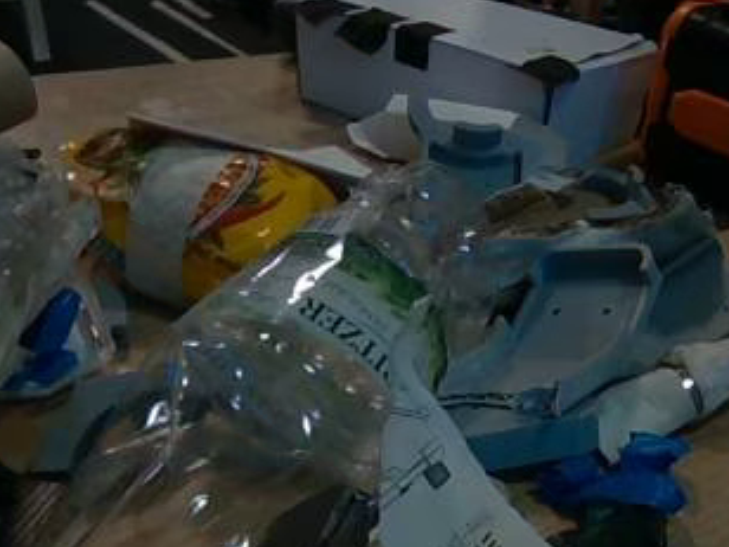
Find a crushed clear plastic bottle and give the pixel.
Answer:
(237,406)

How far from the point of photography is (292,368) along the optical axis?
227 millimetres

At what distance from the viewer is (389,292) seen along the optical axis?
10.01 inches

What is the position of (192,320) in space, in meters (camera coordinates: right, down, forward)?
(-0.042, 0.012, 0.243)

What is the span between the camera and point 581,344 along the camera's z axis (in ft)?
0.948

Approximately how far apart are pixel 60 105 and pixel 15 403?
11.06 inches

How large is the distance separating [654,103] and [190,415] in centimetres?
30.0

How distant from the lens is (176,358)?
0.232m

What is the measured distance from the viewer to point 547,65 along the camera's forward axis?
436 mm

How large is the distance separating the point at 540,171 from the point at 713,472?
0.192 meters

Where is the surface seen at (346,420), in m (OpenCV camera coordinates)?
(-0.004, 0.034, 0.223)

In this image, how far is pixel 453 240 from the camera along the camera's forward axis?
0.977 feet

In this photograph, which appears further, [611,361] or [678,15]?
[678,15]

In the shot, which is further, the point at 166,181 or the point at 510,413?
the point at 166,181

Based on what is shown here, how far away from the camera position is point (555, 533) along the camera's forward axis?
23.8 centimetres

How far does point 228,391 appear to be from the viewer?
8.76 inches

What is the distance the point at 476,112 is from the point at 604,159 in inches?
2.97

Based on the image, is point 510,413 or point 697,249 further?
point 697,249
